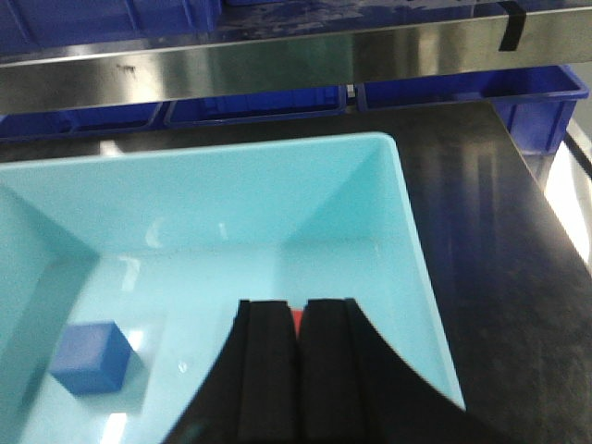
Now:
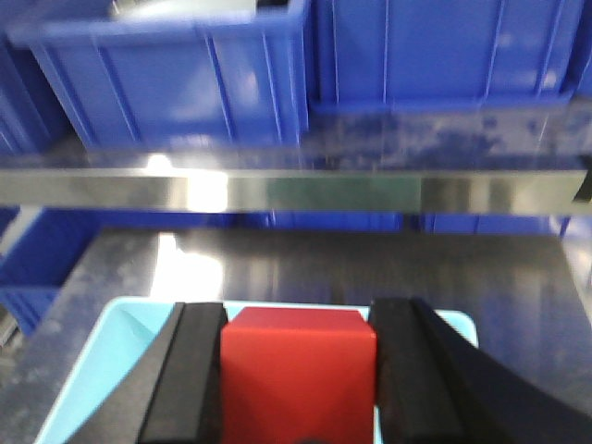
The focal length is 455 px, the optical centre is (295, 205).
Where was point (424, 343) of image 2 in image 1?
on the gripper
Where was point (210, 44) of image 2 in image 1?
out of view
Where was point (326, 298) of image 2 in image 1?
hidden
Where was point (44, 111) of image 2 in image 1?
out of view
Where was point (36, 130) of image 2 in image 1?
out of view
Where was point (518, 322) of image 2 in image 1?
[451, 176]
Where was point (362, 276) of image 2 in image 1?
hidden
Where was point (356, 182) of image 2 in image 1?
[273, 49]
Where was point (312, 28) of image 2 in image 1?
out of view
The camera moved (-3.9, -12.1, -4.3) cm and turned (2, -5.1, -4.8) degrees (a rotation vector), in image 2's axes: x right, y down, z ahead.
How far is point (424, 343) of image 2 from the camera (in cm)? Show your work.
In image 1: it moves with the camera, so can't triangulate
Depth by eye ≈ 9.2 cm
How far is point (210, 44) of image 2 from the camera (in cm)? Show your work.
In image 1: out of view, so can't triangulate
Depth by eye ≈ 50.0 cm
